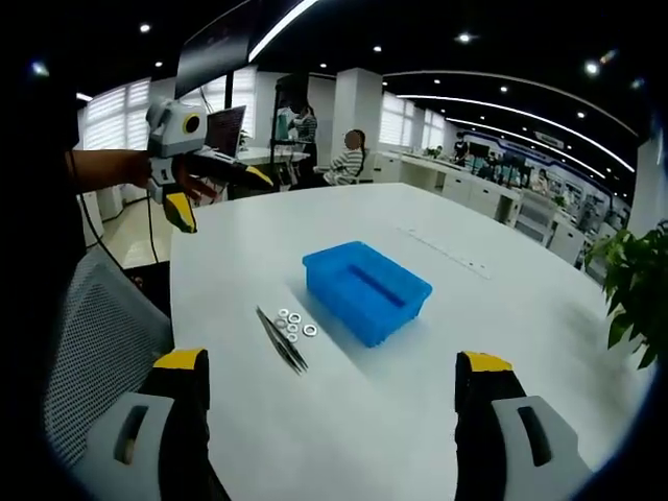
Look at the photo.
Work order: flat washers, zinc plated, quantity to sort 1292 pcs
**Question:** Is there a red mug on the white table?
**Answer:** No, there is no red mug on the table.

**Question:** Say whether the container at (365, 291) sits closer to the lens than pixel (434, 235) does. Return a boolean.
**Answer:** True

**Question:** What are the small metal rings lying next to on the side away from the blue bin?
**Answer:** A pair of tweezers

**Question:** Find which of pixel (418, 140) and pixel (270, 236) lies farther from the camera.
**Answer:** Pixel (418, 140)

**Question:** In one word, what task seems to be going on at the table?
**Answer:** Sorting

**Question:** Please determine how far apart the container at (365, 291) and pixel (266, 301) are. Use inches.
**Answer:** 6.3 inches

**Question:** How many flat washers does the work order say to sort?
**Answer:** The work order says to sort 1292 pcs.

